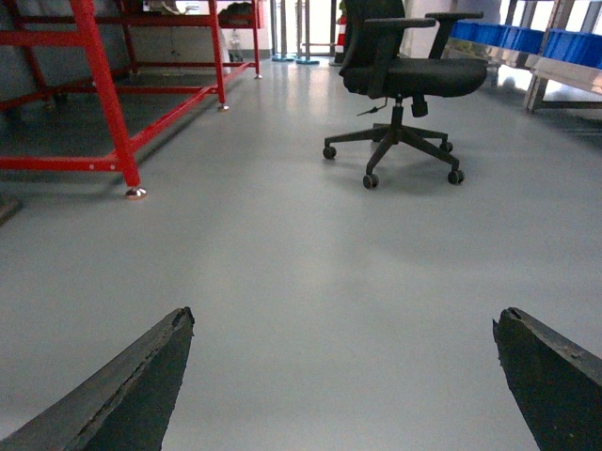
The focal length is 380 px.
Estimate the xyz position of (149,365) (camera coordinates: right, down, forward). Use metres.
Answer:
(-0.034, 0.029, 0.081)

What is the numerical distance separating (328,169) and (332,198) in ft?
0.97

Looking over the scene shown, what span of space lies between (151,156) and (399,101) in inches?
47.74

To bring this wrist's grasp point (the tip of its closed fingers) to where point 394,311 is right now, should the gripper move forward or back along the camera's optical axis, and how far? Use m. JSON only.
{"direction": "forward", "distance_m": 0.830}

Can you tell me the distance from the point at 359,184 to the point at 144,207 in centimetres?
85.1

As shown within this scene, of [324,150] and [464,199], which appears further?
[324,150]

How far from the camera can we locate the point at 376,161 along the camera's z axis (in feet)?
5.16

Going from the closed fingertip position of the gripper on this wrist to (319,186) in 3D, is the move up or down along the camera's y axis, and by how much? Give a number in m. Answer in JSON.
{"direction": "up", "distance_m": 0.217}

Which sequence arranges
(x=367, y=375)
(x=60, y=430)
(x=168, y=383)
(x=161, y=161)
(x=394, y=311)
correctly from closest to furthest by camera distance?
(x=60, y=430) < (x=168, y=383) < (x=367, y=375) < (x=394, y=311) < (x=161, y=161)

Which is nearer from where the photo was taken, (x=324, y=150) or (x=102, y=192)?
(x=102, y=192)

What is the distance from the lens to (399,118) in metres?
1.70

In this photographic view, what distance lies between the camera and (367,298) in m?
0.97

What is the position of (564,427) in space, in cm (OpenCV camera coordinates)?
(5.2, 3.9, 7.5)

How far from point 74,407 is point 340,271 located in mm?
1014

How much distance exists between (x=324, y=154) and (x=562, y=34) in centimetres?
158.3

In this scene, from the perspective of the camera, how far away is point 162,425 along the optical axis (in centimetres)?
8.8

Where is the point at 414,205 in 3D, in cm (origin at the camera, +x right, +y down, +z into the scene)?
(40.5, -10.6, 142.2)

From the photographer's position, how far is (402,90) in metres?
1.40

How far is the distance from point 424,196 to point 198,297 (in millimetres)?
959

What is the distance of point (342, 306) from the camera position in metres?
0.95

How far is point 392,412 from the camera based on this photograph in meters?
0.70

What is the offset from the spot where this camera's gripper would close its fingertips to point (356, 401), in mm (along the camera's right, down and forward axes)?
(87, 301, 620)

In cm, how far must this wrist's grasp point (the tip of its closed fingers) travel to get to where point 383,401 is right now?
70.3

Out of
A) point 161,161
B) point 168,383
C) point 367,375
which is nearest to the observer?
point 168,383

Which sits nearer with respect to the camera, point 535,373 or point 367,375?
point 535,373

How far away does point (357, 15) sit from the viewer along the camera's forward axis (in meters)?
1.43

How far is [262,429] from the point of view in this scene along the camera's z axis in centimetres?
67.2
